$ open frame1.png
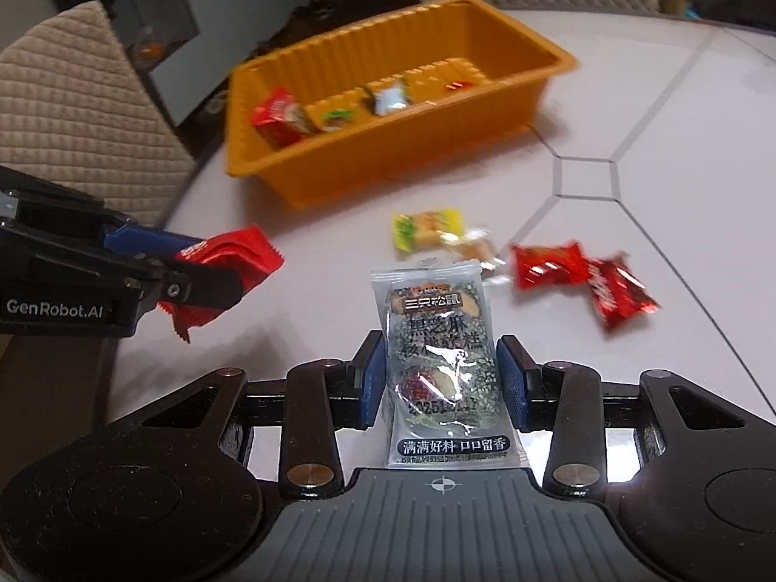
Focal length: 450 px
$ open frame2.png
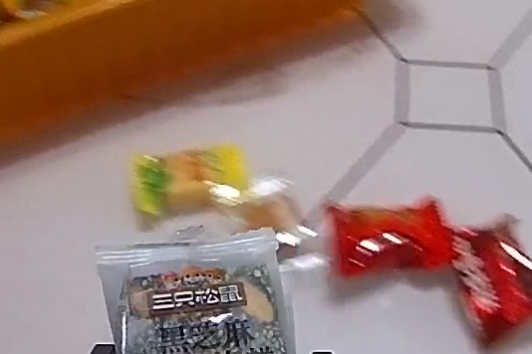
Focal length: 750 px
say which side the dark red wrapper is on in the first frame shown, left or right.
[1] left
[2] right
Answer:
[2]
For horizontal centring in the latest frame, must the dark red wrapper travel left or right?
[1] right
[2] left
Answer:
[2]
